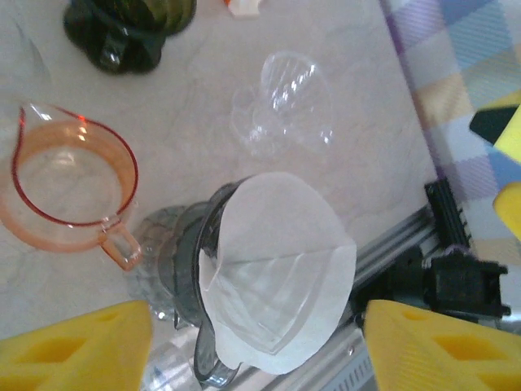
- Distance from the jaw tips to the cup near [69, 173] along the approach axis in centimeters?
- 19.7 cm
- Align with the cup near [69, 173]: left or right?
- Left
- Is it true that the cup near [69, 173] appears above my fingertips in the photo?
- Yes
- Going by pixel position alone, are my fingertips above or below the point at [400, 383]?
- Above
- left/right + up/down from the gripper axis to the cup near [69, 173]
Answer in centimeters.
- 16.7 cm to the left, 3.3 cm down
